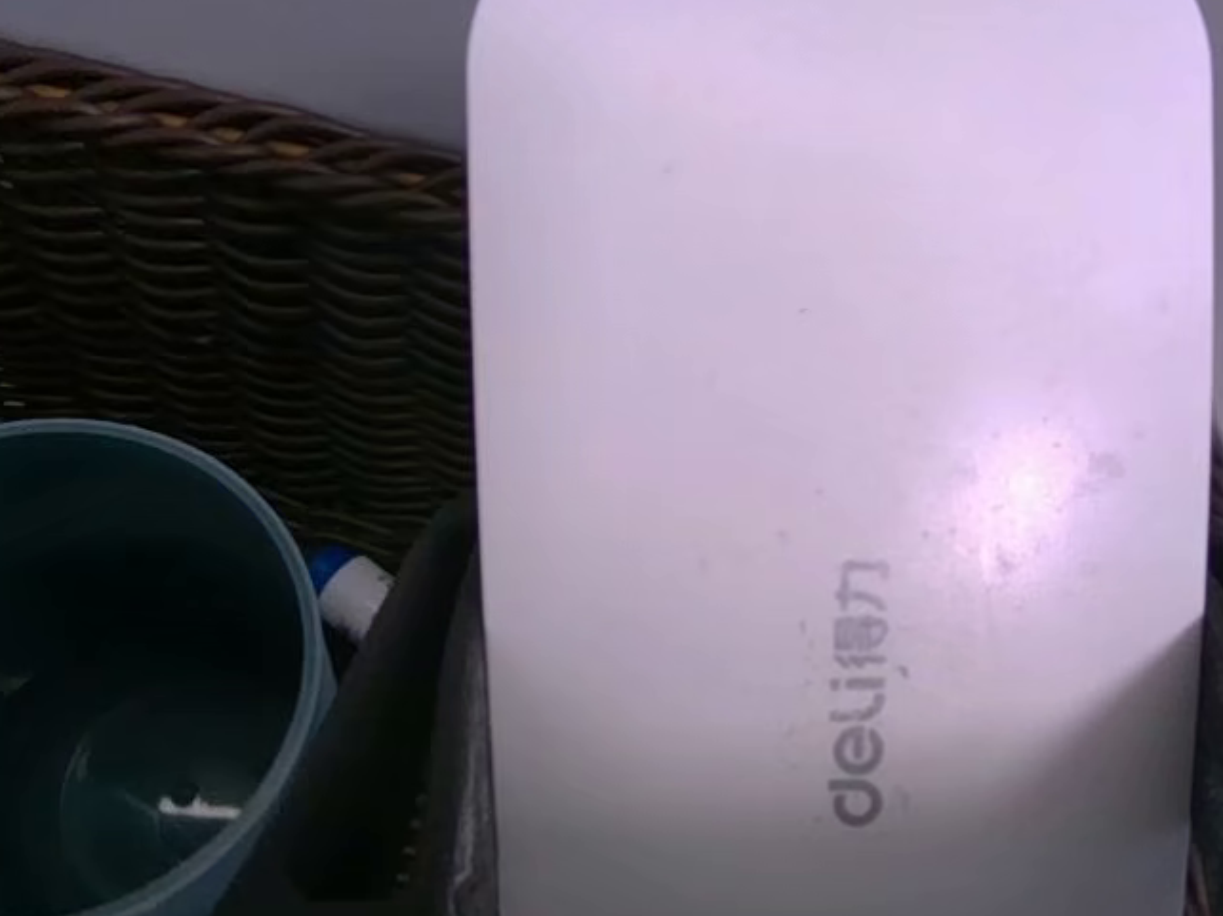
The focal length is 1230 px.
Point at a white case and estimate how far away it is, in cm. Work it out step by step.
Location: (841, 94)
Edge pixels: (483, 551), (1204, 545)
Size in the image = √((1204 − 483)² + (551 − 545)²) = 721 px
Physical size ≈ 6.6 cm
Distance = focal length × physical size ÷ size in the image = 1230 × 6.6 ÷ 721 = 11.3 cm
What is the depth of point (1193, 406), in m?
0.112
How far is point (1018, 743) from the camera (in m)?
0.115
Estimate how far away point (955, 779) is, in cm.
11.5
